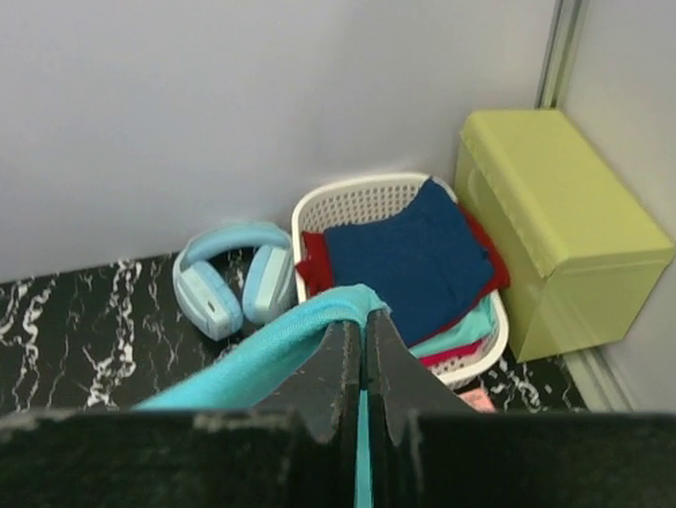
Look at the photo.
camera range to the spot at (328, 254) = 29.2 in
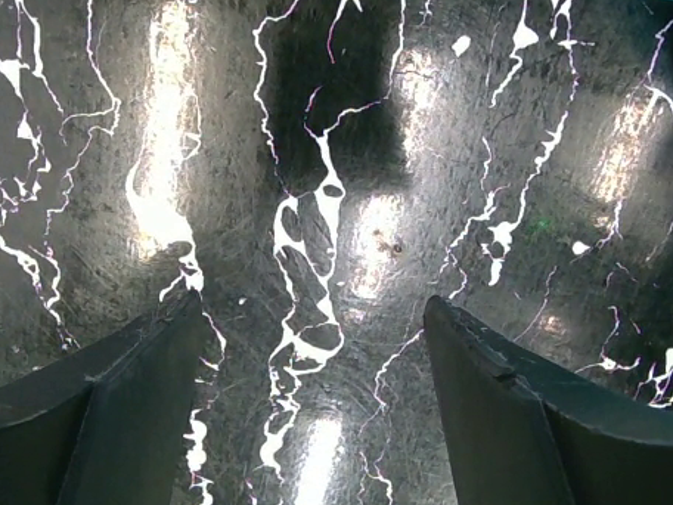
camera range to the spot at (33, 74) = 7.4 in
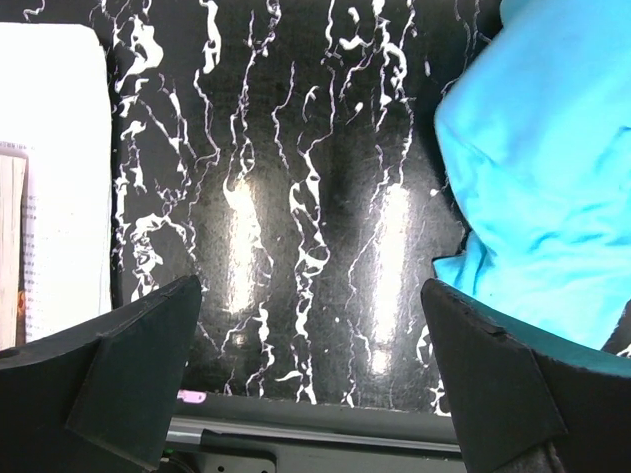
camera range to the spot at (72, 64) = 11.8 in
